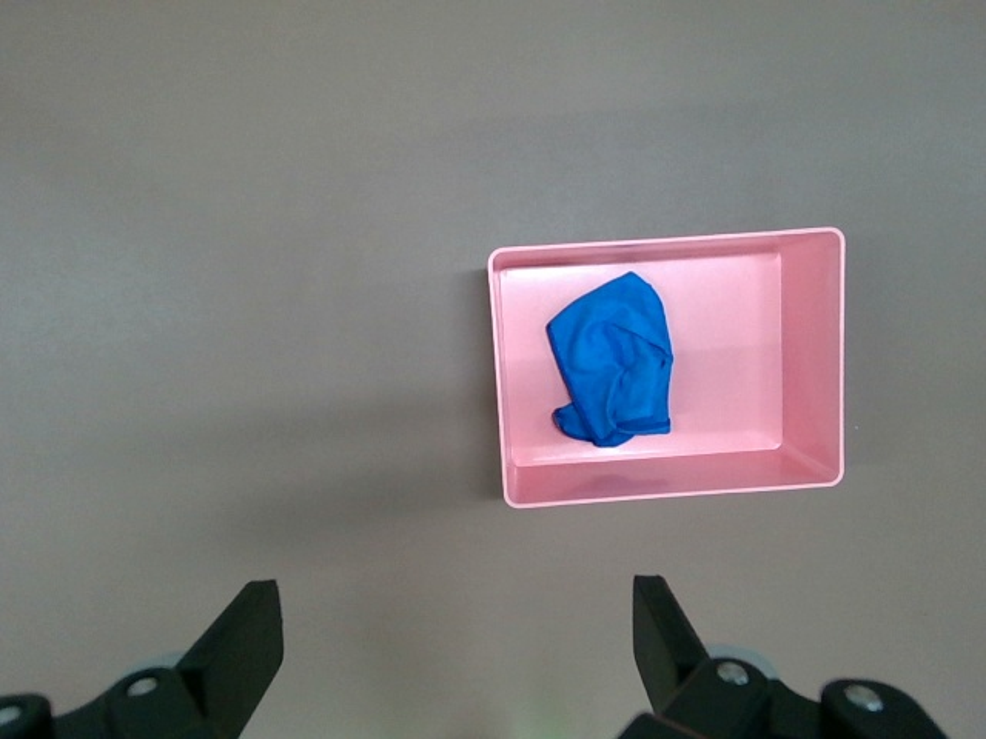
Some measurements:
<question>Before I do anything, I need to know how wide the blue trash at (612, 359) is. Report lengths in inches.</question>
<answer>Approximately 4.6 in.</answer>
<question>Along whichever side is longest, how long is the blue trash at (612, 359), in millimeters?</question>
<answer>Approximately 168 mm.</answer>
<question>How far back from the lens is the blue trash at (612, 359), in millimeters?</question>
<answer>Approximately 619 mm.</answer>
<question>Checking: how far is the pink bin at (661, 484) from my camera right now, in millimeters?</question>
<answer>Approximately 592 mm.</answer>
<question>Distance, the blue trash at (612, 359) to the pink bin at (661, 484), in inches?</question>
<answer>Approximately 5.3 in.</answer>
